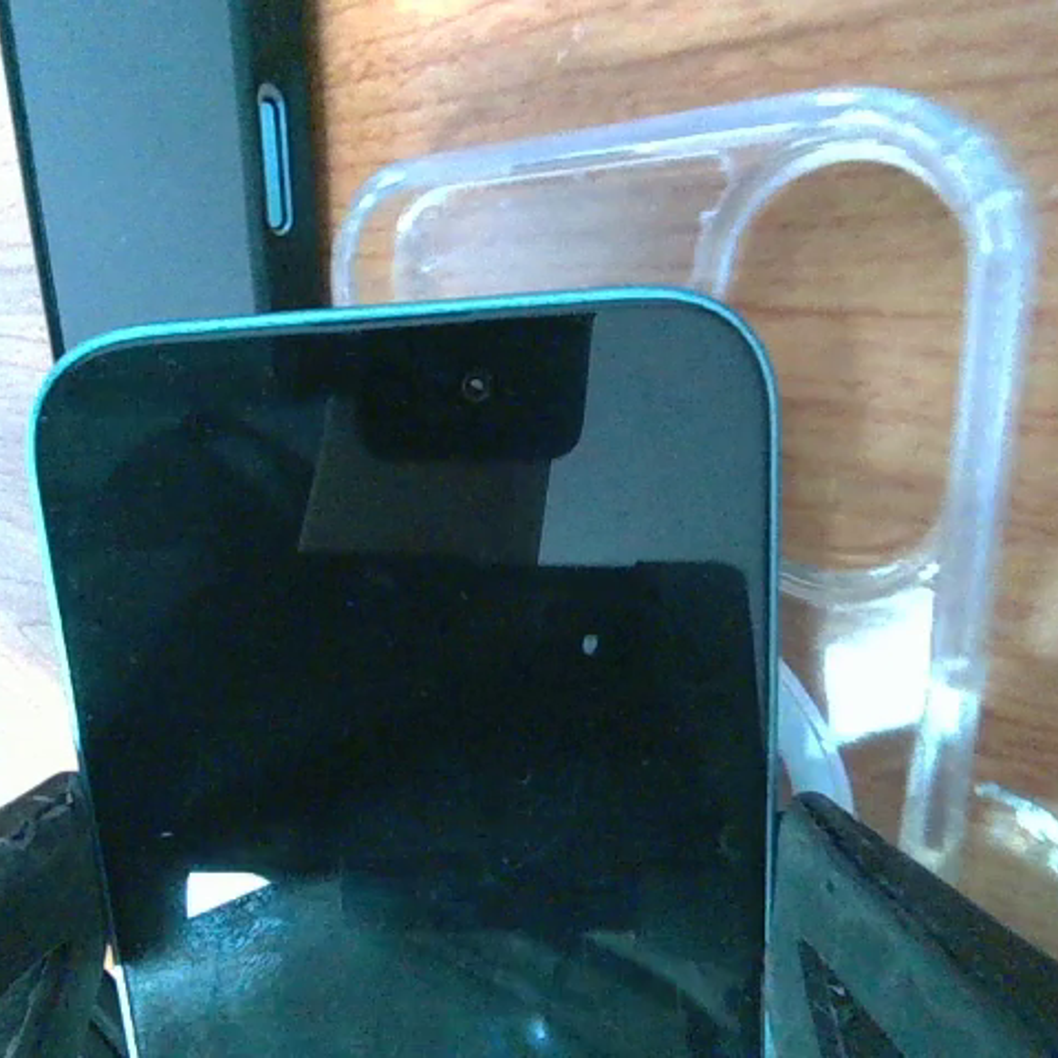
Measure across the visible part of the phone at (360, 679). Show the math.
Physical span ≈ 6.8 cm
Endpoints: (72, 686), (772, 671)
Apparent span = √((772 - 72)² + (686 - 671)²) = 700 px
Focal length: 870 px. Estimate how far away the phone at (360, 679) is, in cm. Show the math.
Distance from the camera = focal length × physical span / apparent span = 870 × 6.8 / 700 = 8.5 cm
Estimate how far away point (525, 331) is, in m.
0.076
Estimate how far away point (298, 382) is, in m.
0.079
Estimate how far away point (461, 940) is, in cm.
8.8
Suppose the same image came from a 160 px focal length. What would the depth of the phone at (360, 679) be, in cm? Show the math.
Distance from the camera = focal length × physical span / apparent span = 160 × 6.8 / 700 = 1.6 cm
